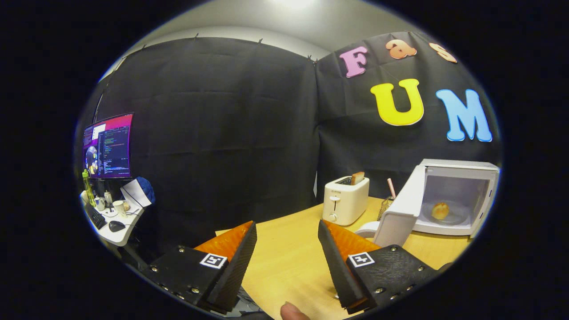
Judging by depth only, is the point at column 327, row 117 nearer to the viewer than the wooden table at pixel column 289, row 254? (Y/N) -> N
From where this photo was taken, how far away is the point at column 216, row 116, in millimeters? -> 663
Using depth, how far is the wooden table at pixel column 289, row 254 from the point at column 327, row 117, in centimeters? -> 92.9
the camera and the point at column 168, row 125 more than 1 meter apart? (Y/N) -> N
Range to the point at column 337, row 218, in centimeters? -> 44.5
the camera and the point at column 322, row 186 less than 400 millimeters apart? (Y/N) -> N
